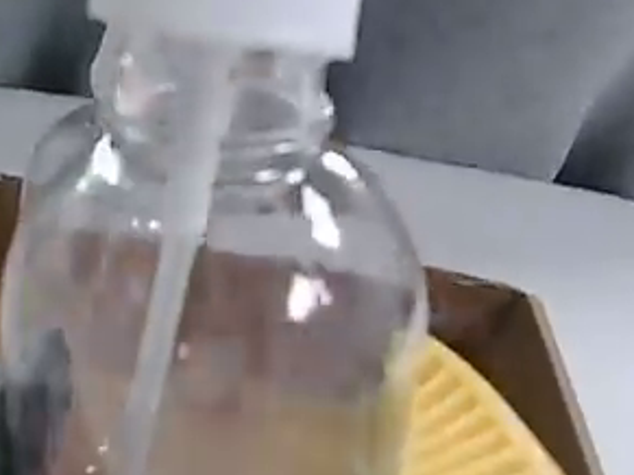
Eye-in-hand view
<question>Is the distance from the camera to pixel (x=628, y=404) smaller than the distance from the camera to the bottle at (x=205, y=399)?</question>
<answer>Nope.</answer>
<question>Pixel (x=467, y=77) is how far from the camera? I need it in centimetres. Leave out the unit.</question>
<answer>47</answer>
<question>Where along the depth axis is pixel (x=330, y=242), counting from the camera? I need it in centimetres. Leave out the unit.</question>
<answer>9</answer>
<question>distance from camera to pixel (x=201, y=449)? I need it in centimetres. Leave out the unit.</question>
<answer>9</answer>
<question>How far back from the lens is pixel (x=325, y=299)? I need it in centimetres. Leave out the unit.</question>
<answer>9</answer>
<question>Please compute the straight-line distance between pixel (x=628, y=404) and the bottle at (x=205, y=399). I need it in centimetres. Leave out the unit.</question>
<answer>32</answer>
